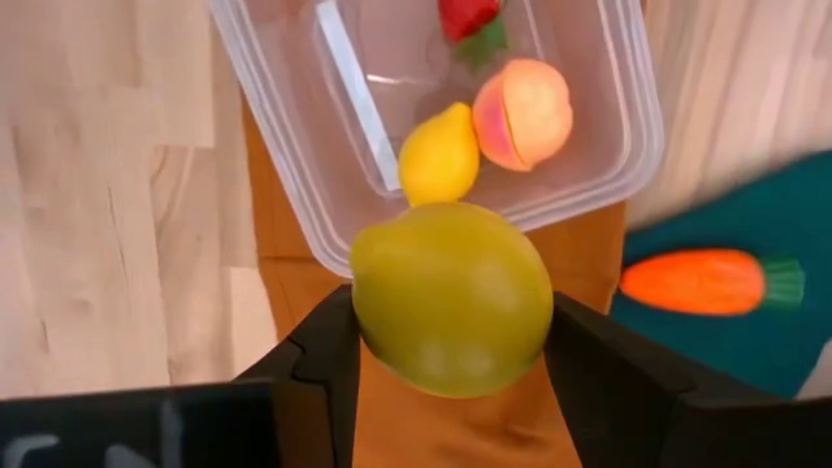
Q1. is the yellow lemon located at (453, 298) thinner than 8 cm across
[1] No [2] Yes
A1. [2] Yes

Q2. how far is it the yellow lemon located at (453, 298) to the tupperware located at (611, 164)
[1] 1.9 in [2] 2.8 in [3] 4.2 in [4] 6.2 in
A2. [4] 6.2 in

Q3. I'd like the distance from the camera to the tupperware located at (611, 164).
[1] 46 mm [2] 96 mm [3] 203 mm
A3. [3] 203 mm

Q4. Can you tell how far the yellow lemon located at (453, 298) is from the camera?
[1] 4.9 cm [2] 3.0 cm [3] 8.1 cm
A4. [3] 8.1 cm

